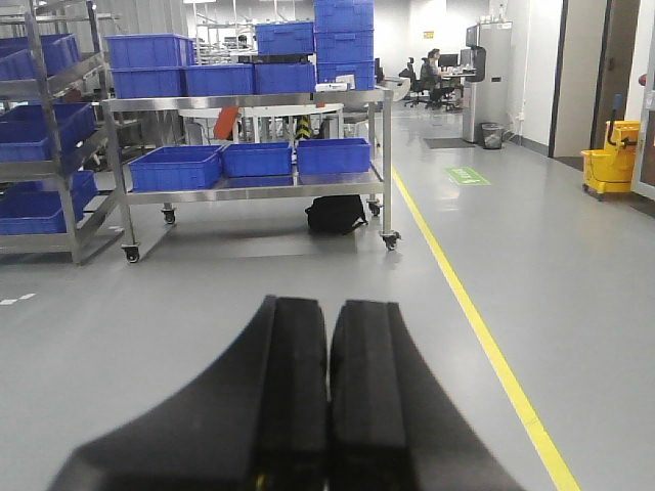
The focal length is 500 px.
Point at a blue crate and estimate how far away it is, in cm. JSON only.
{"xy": [171, 168], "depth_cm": 260.5}
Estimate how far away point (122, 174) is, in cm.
256.2
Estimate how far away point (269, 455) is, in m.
0.069
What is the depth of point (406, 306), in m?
2.097
